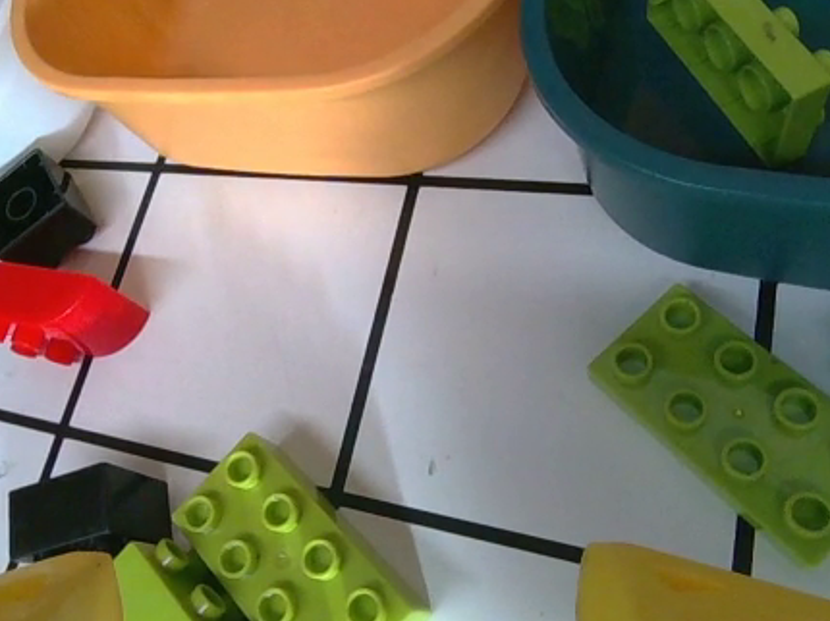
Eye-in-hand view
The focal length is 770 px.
* **range to the small black cube seen at (x=99, y=508) from gripper tips:** 4.8 inches
* **jaw tips to the lime-green brick seen at (x=742, y=49) forward along the tool axis:** 5.2 inches
* **the lime-green brick seen at (x=742, y=49) vertical displacement from gripper boresight, wrist camera:** up 1.8 inches
* **forward TCP travel left to the small green brick seen at (x=798, y=465):** 2.5 inches
